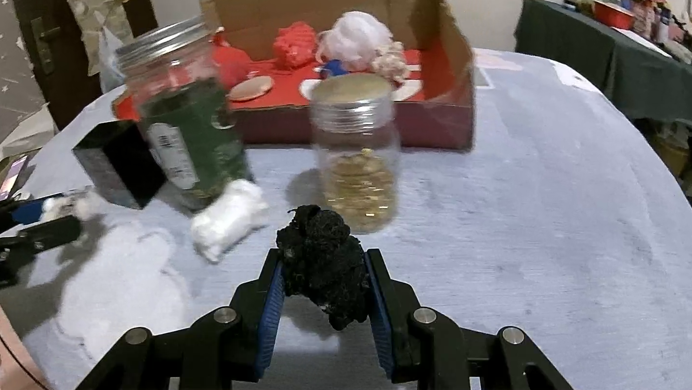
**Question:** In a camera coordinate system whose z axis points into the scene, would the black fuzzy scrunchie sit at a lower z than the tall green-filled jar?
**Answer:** yes

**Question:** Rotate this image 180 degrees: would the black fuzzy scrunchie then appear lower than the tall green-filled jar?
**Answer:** no

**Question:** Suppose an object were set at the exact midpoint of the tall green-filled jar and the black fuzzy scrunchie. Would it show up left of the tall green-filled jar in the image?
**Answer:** no

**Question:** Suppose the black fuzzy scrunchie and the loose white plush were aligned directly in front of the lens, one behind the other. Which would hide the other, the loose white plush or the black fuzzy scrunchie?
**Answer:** the black fuzzy scrunchie

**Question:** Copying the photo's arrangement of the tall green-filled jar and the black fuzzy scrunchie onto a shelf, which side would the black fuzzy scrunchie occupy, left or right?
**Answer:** right

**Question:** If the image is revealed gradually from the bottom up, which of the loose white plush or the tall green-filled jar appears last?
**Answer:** the tall green-filled jar

